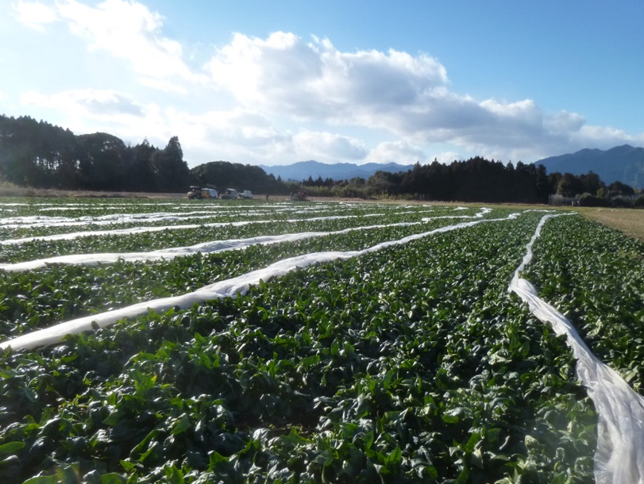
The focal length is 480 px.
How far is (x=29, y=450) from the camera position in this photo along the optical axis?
3.54m

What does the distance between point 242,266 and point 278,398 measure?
657cm

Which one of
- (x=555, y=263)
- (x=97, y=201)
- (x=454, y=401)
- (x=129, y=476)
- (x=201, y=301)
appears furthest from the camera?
(x=97, y=201)

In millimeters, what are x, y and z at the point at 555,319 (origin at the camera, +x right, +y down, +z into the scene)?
(3151, 1048, 6455)

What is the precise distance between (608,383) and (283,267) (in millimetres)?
7246

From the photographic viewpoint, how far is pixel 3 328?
6313mm

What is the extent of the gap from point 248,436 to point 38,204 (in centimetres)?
3279

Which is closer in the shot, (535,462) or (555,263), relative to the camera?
(535,462)

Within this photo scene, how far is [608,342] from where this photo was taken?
572 centimetres

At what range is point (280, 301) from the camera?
741 centimetres

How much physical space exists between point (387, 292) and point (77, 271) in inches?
238

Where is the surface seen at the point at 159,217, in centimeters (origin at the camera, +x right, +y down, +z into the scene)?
(-895, -137, 2634)

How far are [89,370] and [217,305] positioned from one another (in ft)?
7.79

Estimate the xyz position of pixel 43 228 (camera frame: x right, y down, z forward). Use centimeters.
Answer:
(-1051, -52, 1806)

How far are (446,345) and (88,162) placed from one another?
67.6m

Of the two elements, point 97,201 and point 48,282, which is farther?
point 97,201

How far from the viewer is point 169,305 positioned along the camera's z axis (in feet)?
22.8

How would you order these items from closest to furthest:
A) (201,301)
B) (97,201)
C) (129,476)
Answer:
1. (129,476)
2. (201,301)
3. (97,201)

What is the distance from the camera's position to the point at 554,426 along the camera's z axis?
150 inches

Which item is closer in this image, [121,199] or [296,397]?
[296,397]

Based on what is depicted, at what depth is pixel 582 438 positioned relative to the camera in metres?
3.52

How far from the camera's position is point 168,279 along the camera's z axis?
29.8ft

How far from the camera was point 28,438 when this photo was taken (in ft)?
12.0
